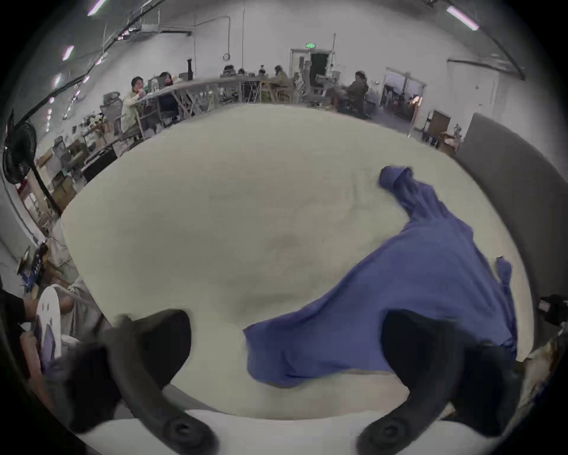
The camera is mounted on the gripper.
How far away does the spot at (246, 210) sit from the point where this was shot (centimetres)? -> Looks like 28.2cm.
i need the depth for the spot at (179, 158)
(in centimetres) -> The depth is 43.1cm.
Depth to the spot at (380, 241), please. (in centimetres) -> Depth: 25.1cm.
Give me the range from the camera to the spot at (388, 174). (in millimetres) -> Around 348mm.
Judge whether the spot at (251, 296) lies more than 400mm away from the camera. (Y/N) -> N
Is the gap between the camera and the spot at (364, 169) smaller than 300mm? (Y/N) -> N
